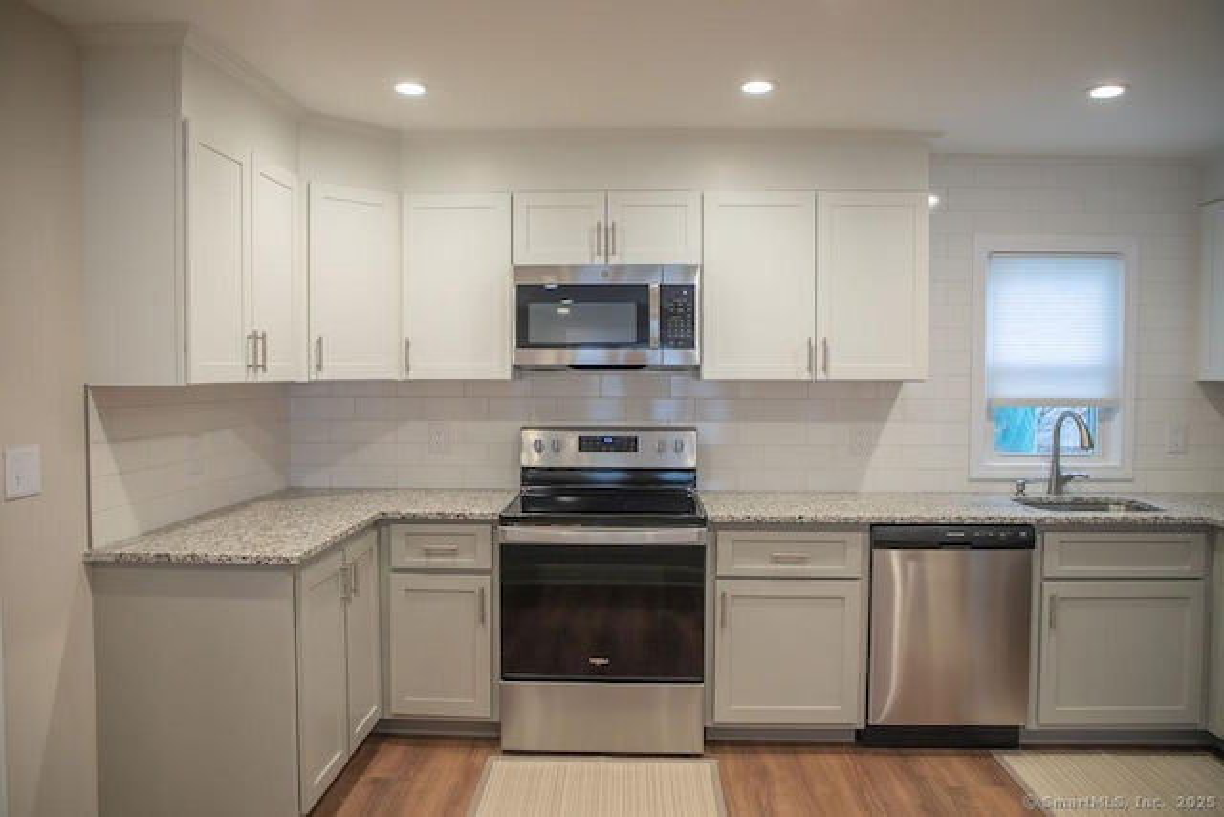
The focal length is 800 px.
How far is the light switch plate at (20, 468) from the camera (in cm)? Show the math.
Edges: (22, 446), (22, 498)
Real size: about 13.6 cm
Size in pixels = 498 - 446 = 52 px
Distance from the camera = focal length * real size / size in pixels = 800 * 13.6 / 52 = 209.2 cm
